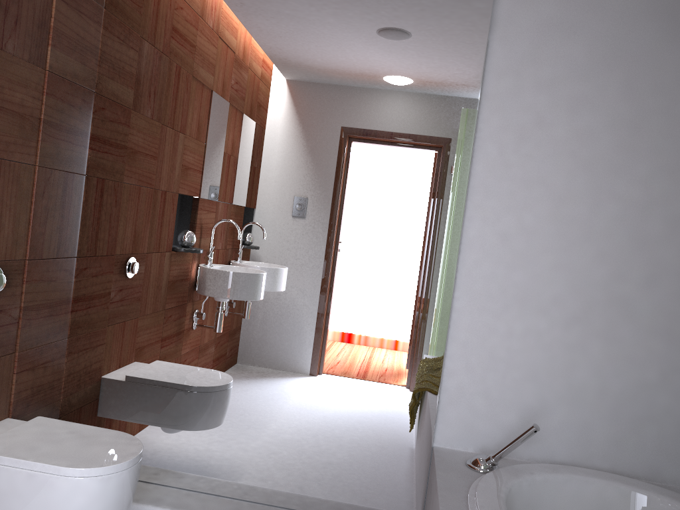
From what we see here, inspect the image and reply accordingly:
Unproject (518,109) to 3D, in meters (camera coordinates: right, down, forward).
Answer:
(0.63, -0.51, 2.08)

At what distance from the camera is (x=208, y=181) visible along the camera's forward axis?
220 centimetres

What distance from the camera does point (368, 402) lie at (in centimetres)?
215

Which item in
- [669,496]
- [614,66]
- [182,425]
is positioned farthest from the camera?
[182,425]

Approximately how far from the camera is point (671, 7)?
2.01 meters

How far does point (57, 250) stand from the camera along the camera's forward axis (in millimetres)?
2141

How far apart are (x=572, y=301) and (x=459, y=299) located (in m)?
0.39

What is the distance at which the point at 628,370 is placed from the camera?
2.06m

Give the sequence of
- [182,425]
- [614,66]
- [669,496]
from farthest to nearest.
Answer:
[182,425]
[614,66]
[669,496]

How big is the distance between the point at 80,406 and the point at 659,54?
8.12 ft

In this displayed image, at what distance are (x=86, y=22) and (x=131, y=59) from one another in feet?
0.62

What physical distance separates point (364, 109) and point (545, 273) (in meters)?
0.87

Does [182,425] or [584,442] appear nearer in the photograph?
[584,442]

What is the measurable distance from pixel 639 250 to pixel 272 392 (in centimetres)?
140

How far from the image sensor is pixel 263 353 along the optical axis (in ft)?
7.20

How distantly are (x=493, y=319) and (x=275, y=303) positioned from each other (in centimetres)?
79

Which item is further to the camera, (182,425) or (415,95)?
(182,425)

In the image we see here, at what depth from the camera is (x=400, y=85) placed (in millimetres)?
2107

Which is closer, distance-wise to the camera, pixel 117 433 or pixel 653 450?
pixel 117 433

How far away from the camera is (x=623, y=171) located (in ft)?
6.70

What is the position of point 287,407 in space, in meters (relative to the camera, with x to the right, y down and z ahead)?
(-0.19, 0.57, 2.19)

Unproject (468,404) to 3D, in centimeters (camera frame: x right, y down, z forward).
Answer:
(46, 54, 213)

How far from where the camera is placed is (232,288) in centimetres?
220
